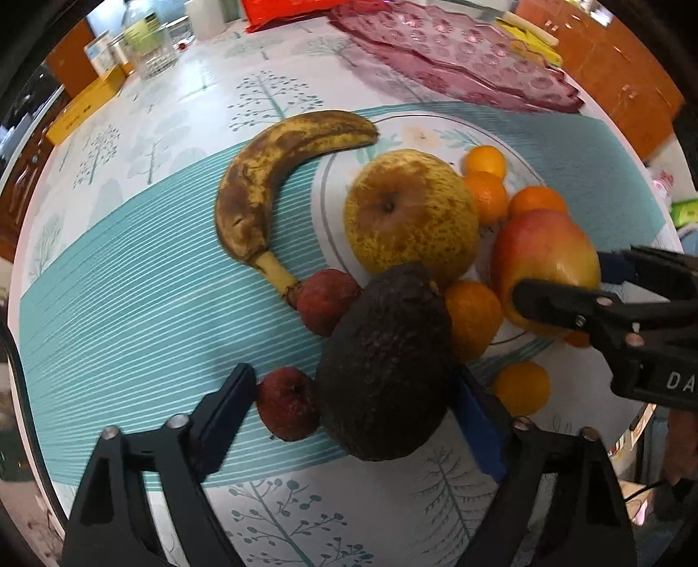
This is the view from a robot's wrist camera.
camera-to-small red lychee at (286, 401) distance: 10.5 centimeters
shallower of the dark avocado at (384, 366) and the spotted banana at (271, 174): the dark avocado
the spot at (126, 362) z distance from camera: 13.3 centimeters
the spot at (247, 122) range from camera: 18.4 centimeters
the speckled pear at (410, 217) vs the spot at (380, 92) closest: the speckled pear at (410, 217)
the spot at (528, 357)-the spot at (207, 488) closer to camera: the spot at (207, 488)
